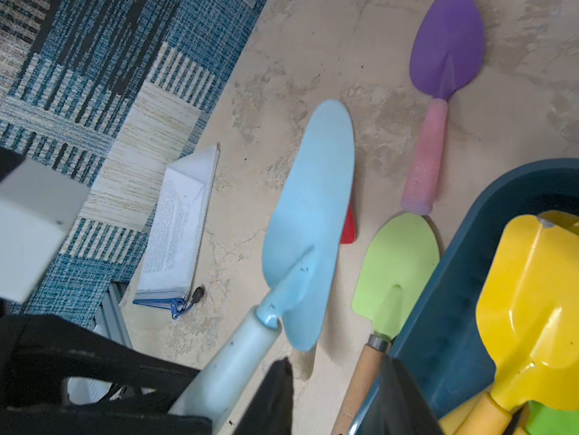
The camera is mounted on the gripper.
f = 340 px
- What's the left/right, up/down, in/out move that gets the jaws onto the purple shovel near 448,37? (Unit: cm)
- Right by 11.0 centimetres; up by 6.3 centimetres; forward by 29.5 centimetres.
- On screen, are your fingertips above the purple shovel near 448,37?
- No.
